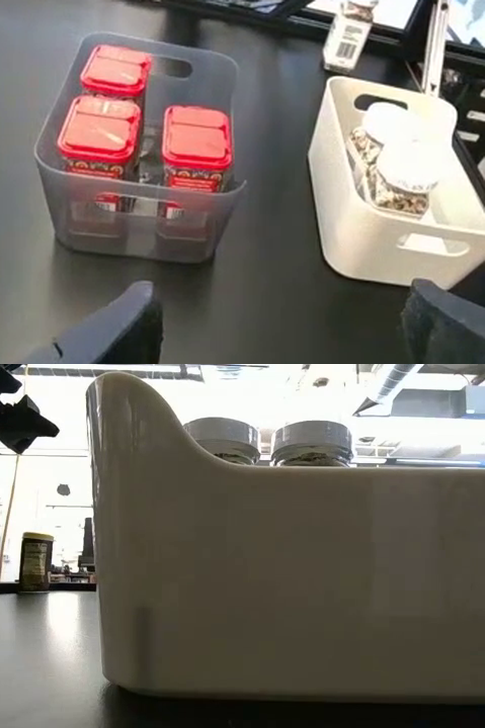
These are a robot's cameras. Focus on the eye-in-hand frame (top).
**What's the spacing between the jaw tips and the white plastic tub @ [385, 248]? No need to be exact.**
261 millimeters

